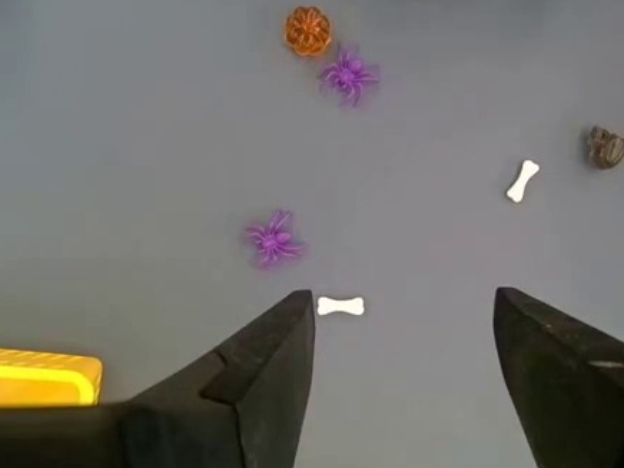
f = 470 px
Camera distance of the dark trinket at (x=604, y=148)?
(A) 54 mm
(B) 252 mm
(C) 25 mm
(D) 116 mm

B

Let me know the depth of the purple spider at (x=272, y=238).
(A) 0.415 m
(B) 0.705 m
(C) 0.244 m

C

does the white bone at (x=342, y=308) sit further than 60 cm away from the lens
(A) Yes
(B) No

B

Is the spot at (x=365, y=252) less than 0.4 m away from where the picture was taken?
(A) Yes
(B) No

A

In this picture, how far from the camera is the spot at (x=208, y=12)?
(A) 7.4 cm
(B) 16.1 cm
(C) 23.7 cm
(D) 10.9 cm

C

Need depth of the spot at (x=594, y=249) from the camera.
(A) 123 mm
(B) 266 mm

B

